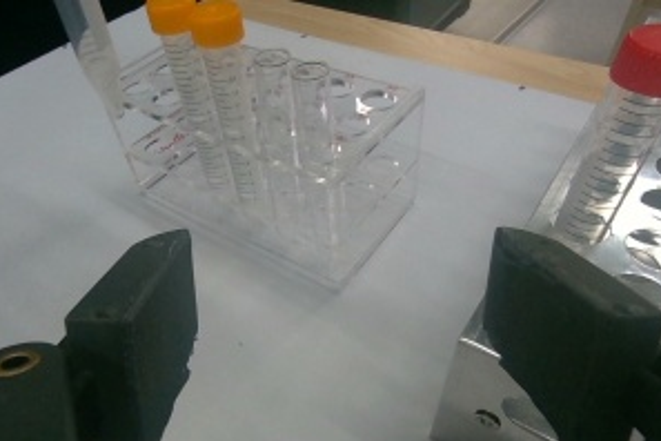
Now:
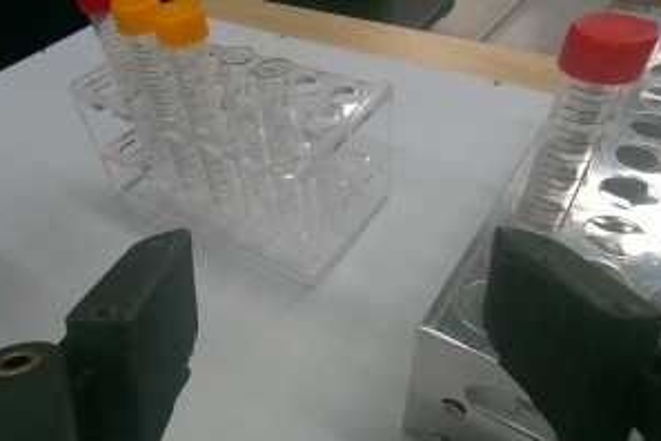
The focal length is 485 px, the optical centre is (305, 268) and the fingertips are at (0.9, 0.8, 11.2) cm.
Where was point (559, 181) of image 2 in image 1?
[598, 192]
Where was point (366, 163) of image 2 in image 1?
[394, 168]
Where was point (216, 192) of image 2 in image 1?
[243, 193]
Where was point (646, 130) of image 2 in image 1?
out of view
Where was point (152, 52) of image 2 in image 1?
[185, 52]
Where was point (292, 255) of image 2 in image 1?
[318, 258]
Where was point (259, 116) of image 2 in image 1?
[291, 119]
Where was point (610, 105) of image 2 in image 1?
[660, 118]
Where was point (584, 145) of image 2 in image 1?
[628, 158]
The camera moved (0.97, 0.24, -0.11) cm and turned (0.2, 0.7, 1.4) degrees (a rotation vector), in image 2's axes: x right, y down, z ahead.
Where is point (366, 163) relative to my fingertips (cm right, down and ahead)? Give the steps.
Same point in image 1: (394, 168)
Lens distortion: small
Without the rotation = (394, 168) rotated by (-0.2, -0.7, -1.4) degrees = (385, 168)
Shift in x = 385 - 366 = 19 px
Pixels from centre = 385 - 305 = 80 px
Depth = (focal length * move right - pixels from centre * move ahead) / shift = (485 * 0.97 - 80 * (-0.11)) / 19 = (470.45 - (-8.8)) / 19 = 479.25 / 19 = 25.2 cm
Right of the camera = (x - centre x) * depth / focal length = (366 - 305) * 25.2 / 485 = 3.2 cm
Down from the camera = (y - centre y) * depth / focal length = (163 - 268) * 25.2 / 485 = -5.5 cm
Offset = (right, down, depth) - fingertips = (3.2, -5.5, 25.2) - (0.9, 0.8, 11.2) = (2.3, -6.3, 14.0) cm
Would closing now pinch that exact spot? no
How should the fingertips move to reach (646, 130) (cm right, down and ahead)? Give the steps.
Same point in image 1: out of view, so can't triangulate
Depth by eye: about 19.1 cm
Right of the camera: about 13.6 cm
Down from the camera: about -5.5 cm
Offset = (right, down, depth) - fingertips = (13.6, -5.5, 19.1) - (0.9, 0.8, 11.2) = (12.7, -6.3, 7.9) cm
Would closing now pinch that exact spot? no
